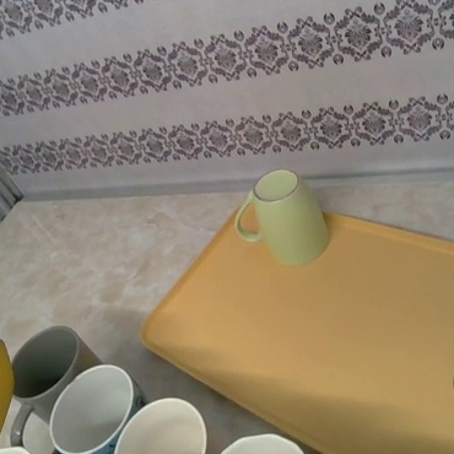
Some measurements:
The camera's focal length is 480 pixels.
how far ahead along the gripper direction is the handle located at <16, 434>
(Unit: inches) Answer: roughly 9.0 inches
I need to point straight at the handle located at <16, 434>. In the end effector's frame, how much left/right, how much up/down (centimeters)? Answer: left by 19.8 centimeters, down by 33.3 centimeters
